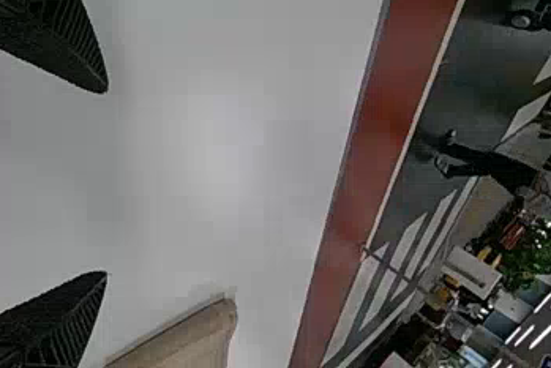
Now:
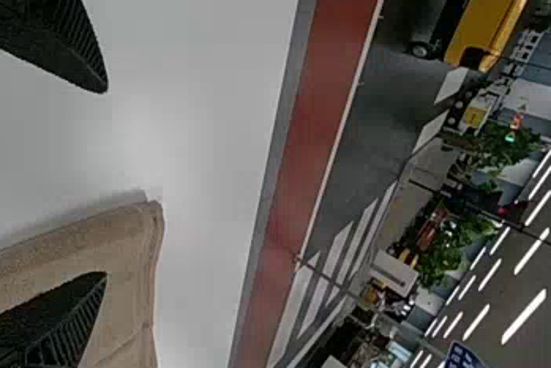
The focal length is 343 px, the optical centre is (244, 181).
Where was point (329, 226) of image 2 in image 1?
[398, 219]
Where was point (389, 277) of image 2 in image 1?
[465, 275]
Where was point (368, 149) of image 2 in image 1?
[449, 135]
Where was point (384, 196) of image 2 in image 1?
[464, 188]
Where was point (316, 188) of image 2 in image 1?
[387, 176]
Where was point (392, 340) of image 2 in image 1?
[465, 344]
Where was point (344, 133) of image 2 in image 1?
[422, 117]
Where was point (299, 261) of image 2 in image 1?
[365, 251]
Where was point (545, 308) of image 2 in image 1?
out of view
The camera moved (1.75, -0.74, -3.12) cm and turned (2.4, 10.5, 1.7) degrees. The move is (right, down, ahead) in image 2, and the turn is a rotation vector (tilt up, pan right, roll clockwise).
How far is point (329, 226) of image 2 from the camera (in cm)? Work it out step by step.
Match in image 1: (398, 219)
Lens distortion: small
With the camera's turn undone = (398, 219) rotated by (-2.4, -10.5, -1.7) degrees = (329, 227)
Parallax in y = 227 - 226 = 1 px, too small to triangulate
Depth ≈ 414.0 cm
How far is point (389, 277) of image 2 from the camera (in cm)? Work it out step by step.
Match in image 1: (465, 275)
Lens distortion: small
With the camera's turn undone = (465, 275) rotated by (-2.4, -10.5, -1.7) degrees = (389, 276)
Parallax in y = 276 - 277 = -1 px, too small to triangulate
Depth ≈ 711.7 cm
